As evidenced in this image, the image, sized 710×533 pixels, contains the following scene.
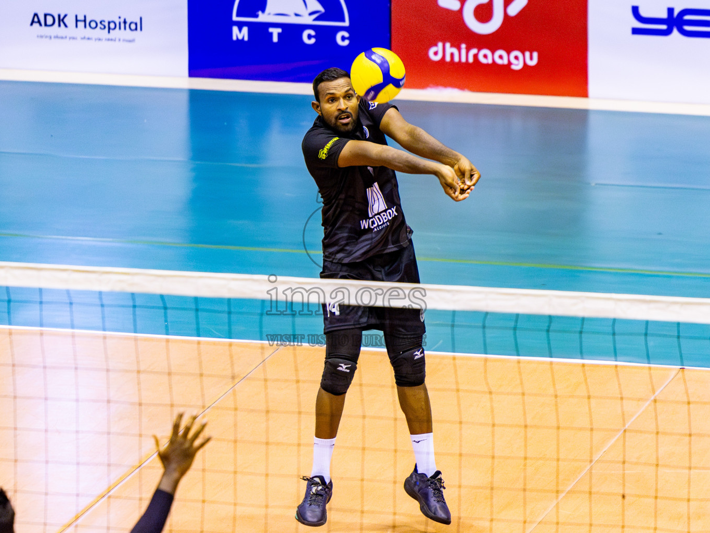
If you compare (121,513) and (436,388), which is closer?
(121,513)

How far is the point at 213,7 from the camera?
31.6 metres

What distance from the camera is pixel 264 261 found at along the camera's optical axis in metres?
16.8

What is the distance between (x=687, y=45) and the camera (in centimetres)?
2909

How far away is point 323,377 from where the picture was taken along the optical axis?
916cm

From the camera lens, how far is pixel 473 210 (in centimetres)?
2077

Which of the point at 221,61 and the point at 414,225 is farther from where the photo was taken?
the point at 221,61

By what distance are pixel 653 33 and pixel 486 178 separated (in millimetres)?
7641

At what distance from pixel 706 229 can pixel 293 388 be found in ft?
28.7

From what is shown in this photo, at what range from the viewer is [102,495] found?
931 centimetres

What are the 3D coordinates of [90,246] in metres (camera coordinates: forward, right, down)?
(17.30, -2.57, -0.19)

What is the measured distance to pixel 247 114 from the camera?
1127 inches

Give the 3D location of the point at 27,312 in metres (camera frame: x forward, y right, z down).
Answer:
(14.40, -2.65, 0.37)

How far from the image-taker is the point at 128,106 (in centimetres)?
2929

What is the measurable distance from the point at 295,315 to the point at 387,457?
14.8 feet

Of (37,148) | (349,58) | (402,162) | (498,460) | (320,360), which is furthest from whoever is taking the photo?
(349,58)

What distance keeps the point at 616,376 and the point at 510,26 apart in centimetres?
1835

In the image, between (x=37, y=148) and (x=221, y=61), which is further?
(x=221, y=61)

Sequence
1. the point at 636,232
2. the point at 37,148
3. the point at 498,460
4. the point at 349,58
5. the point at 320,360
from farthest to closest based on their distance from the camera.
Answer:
the point at 349,58, the point at 37,148, the point at 636,232, the point at 320,360, the point at 498,460

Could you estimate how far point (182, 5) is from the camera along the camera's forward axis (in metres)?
31.8

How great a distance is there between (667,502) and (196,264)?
7.96 m

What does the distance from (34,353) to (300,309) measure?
2812 mm

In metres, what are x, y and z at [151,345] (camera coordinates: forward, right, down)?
(13.05, -1.49, 0.58)
